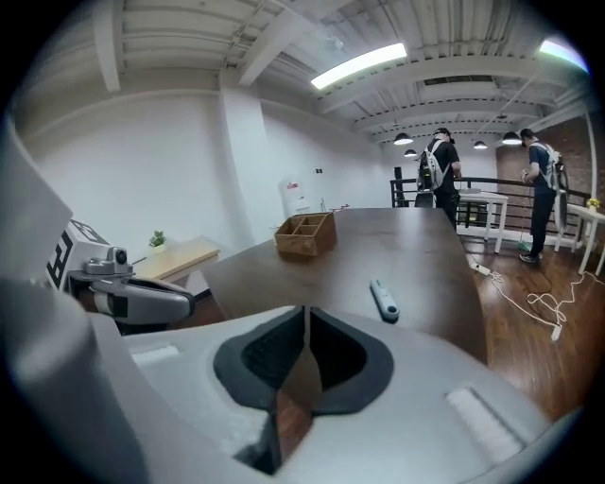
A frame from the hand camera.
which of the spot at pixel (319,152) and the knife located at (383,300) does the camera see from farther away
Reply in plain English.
I'd go with the spot at pixel (319,152).

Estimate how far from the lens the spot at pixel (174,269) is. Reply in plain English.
Approximately 60 cm.

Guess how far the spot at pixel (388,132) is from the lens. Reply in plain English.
Close to 396 cm.

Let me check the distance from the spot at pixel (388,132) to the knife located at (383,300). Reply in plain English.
That's roughly 616 cm.

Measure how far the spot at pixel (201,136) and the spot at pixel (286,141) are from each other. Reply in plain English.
About 129 cm apart.

